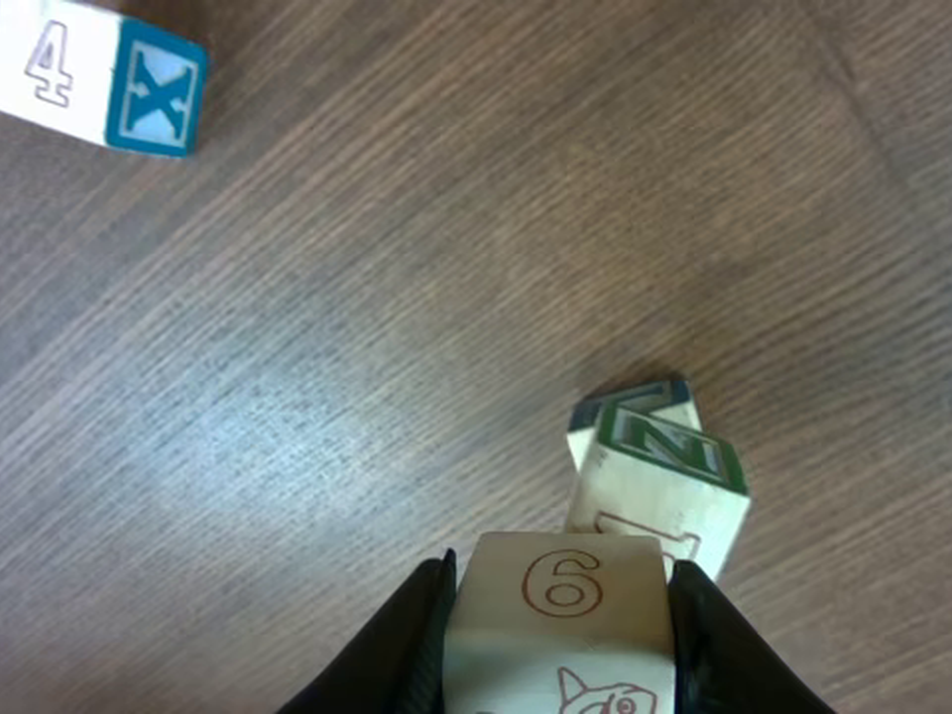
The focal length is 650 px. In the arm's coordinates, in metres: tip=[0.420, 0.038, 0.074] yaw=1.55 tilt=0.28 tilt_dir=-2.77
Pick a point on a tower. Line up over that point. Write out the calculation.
Tower: at (659, 494)
Where the gripper would land: (559, 591)
Offset right in the image ≈ 0.015 m
Offset up in the image ≈ 0.005 m
Image right, in the arm's axes = (cos(yaw), sin(yaw)) = (cos(1.55), sin(1.55)) = (0.021, 1.000)
Image up, in the arm's axes = (-sin(yaw), cos(yaw)) = (-1.000, 0.021)
Move = offset right × image right + offset up × image up = 0.015 × (0.021, 1.000) + 0.005 × (-1.000, 0.021) = (-0.005, 0.015) m
Goal = tip + move = (0.420, 0.038) + (-0.005, 0.015) = (0.415, 0.053) m
Distance to move = √((-0.005)² + 0.015²) = 0.016 m
Lined up already (within 0.02 m)? 0.016 < 0.02, so yes
